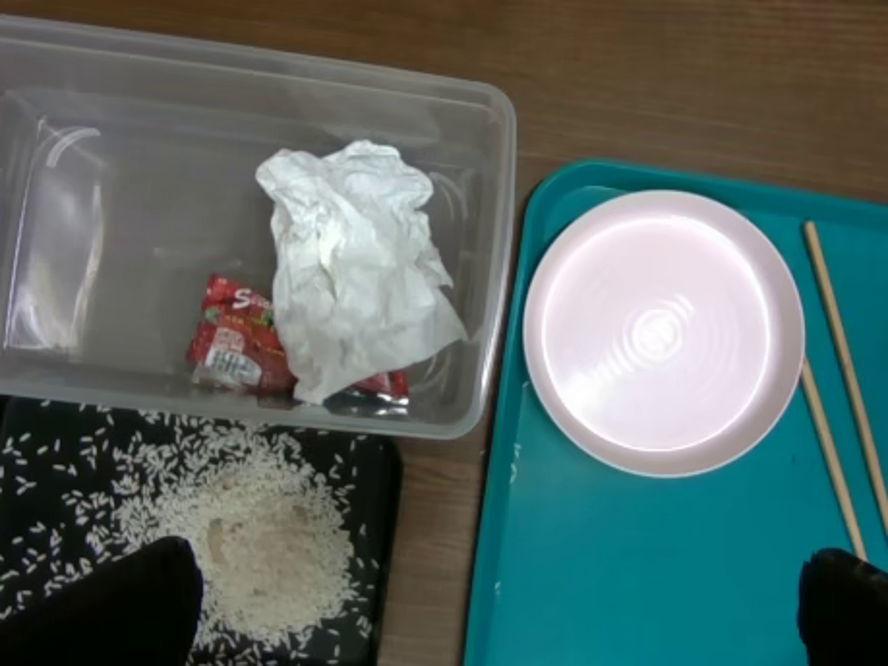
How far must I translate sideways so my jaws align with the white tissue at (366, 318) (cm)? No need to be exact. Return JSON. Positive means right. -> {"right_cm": -8}
